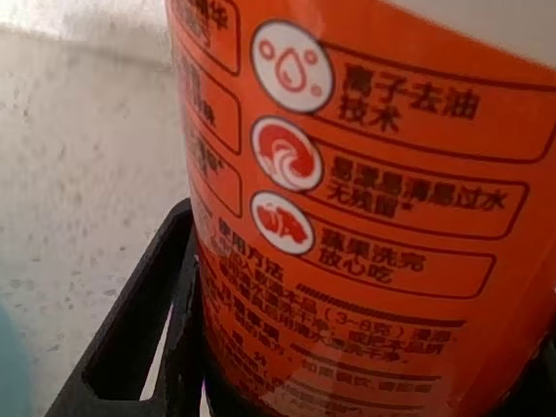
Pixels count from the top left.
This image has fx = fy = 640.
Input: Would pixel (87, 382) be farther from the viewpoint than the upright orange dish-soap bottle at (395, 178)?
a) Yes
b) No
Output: a
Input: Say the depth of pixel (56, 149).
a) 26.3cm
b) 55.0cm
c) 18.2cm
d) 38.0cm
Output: a
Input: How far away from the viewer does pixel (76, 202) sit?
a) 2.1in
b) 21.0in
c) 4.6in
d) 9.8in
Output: d
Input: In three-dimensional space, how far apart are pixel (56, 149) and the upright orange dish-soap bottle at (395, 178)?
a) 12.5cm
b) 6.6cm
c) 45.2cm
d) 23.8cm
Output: d
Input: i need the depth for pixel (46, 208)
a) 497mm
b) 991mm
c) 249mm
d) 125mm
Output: c
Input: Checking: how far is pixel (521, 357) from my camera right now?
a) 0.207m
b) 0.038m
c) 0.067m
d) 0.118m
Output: c
